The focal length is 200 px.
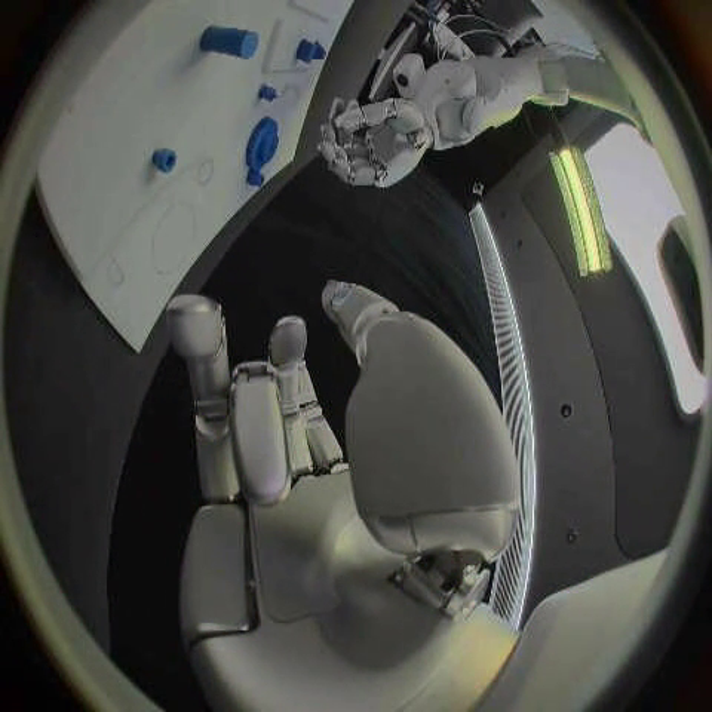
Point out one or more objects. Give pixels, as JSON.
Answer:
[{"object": "board", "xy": [119, 192]}]

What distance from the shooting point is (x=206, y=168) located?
0.136 m

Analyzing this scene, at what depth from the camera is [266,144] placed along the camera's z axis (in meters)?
0.192

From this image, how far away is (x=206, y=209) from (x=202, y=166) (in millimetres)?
52

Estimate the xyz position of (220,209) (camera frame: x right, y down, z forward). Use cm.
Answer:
(-17.1, -15.3, 20.2)

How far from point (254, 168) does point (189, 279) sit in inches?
6.01

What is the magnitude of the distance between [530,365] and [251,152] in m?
2.303

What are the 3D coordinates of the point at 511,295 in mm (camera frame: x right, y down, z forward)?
(1906, -571, 1885)

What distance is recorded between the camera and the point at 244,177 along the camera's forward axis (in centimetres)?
21.2

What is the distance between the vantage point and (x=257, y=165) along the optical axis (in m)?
0.206

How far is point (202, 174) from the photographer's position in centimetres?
13.5

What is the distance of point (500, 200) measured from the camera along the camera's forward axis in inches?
86.44

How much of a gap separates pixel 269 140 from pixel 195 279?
0.621 feet

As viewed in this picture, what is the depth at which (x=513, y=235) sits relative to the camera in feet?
6.316

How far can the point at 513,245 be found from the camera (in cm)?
191.3
